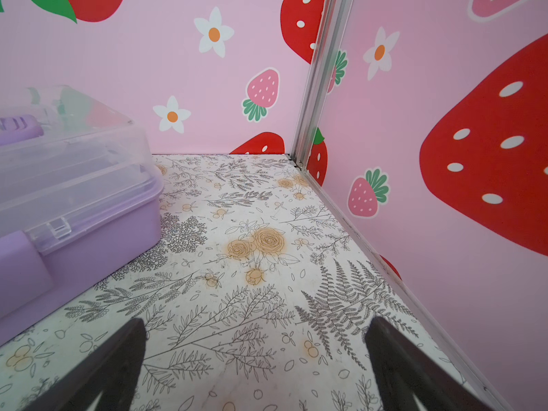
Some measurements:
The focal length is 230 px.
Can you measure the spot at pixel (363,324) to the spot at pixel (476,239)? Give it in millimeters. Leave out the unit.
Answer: 145
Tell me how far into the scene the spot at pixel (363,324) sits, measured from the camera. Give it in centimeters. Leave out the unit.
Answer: 23.3
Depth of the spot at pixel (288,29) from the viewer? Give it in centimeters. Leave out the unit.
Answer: 40.7
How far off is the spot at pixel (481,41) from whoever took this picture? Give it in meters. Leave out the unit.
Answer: 0.237
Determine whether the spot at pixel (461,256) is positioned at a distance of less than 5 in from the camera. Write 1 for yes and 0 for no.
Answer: 0
